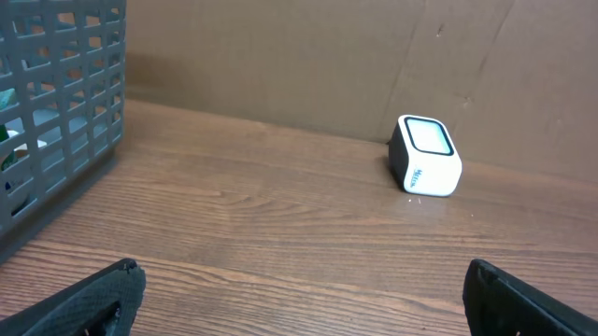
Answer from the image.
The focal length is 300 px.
| depth at pixel (333, 271) | 12.5 in |
| depth at the basket wall at (56, 111) | 11.1 in |
| depth at the brown cardboard wall at (308, 64) | 22.5 in |
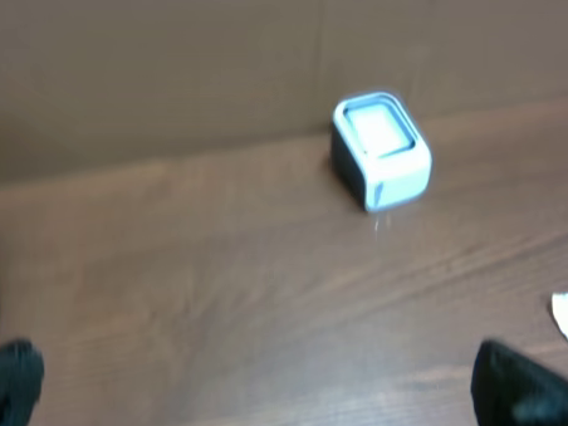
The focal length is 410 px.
| depth at the white barcode scanner at (381, 150) | 19.6 in |
| depth at pixel (538, 404) | 2.8 in |
| depth at pixel (285, 277) | 17.8 in |
